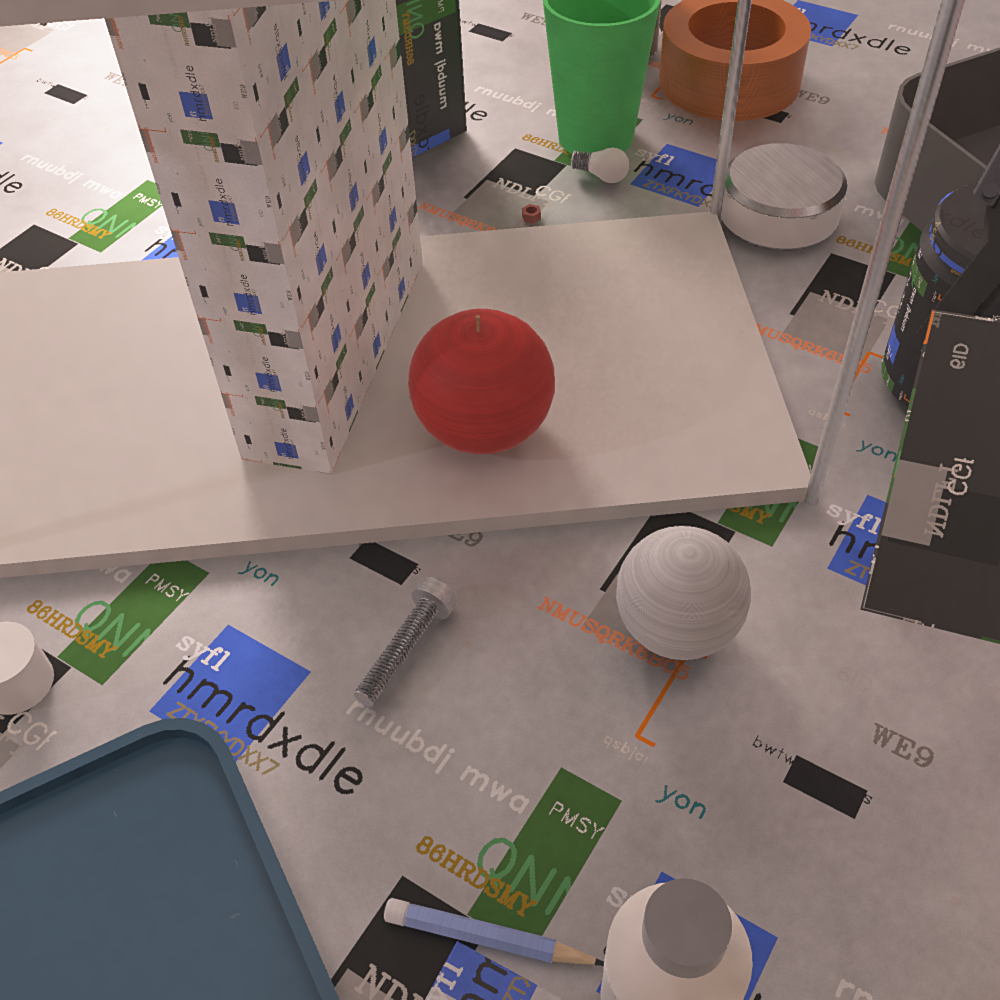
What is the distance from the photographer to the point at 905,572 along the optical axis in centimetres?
26.6

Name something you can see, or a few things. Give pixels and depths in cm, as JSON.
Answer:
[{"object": "bulb", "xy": [602, 163], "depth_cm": 82.8}, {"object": "bottle", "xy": [676, 946], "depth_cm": 38.4}]

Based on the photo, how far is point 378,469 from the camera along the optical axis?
0.66 metres

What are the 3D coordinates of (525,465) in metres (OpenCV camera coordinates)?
(0.015, -0.020, 0.654)

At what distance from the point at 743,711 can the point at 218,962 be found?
0.886ft

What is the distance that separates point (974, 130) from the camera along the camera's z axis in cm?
86.3

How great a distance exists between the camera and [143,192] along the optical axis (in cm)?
85.6

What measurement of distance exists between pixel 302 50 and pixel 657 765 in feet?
1.22

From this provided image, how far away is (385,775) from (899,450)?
0.35m

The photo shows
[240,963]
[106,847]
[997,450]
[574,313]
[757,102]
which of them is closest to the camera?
[997,450]

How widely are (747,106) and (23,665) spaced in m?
0.66

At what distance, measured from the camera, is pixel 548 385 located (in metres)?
0.62

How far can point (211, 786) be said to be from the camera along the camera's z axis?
54.2cm

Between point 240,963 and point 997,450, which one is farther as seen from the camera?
point 240,963

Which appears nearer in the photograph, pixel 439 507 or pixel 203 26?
pixel 203 26

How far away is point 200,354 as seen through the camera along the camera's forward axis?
0.72m

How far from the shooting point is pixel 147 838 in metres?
0.53

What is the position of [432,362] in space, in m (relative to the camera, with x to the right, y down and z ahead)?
(-0.037, -0.074, 0.613)
